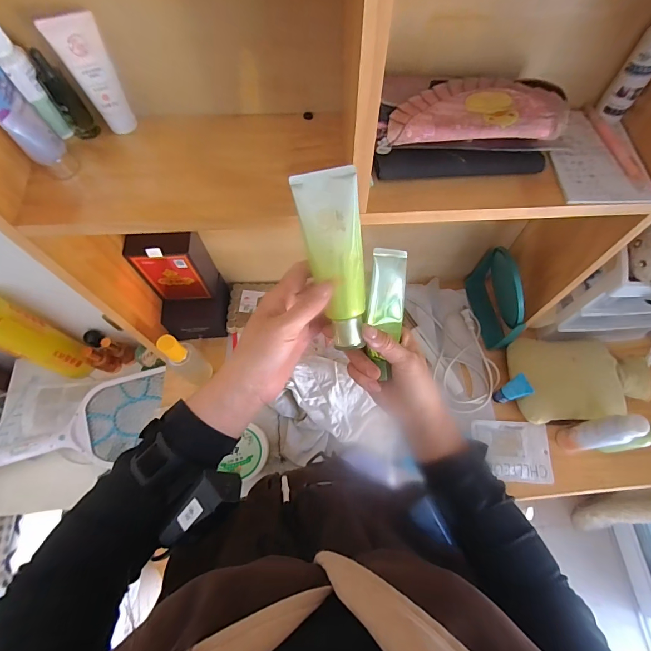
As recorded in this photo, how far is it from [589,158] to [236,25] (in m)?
0.39

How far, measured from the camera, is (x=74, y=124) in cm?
41.1

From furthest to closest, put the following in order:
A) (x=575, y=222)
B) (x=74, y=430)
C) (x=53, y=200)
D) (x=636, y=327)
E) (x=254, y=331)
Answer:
1. (x=74, y=430)
2. (x=636, y=327)
3. (x=575, y=222)
4. (x=53, y=200)
5. (x=254, y=331)

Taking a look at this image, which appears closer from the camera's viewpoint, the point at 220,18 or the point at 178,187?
the point at 220,18

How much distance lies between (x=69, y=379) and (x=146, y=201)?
0.77 metres

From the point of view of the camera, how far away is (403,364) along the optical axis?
1.055 feet

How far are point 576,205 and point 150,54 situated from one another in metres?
0.46

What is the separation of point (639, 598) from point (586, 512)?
0.30 m

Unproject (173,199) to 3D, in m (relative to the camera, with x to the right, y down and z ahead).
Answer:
(-0.159, -0.133, 0.407)

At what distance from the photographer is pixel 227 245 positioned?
26.57 inches

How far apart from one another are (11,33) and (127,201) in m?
0.16

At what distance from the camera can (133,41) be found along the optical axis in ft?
1.22

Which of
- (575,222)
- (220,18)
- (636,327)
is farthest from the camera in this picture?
(636,327)

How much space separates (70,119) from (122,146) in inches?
1.89

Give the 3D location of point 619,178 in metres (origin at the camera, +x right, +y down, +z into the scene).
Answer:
(0.324, -0.160, 0.383)

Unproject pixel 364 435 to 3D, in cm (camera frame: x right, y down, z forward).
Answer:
(6.9, 18.7, 59.5)

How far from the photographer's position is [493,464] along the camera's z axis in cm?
61.1

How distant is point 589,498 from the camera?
41.75 inches

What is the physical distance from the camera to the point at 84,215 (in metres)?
0.38

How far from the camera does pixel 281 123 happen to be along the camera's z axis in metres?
0.43

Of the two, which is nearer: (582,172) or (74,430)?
(582,172)

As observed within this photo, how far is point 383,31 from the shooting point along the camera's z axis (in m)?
0.23

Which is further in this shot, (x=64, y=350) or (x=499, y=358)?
(x=64, y=350)
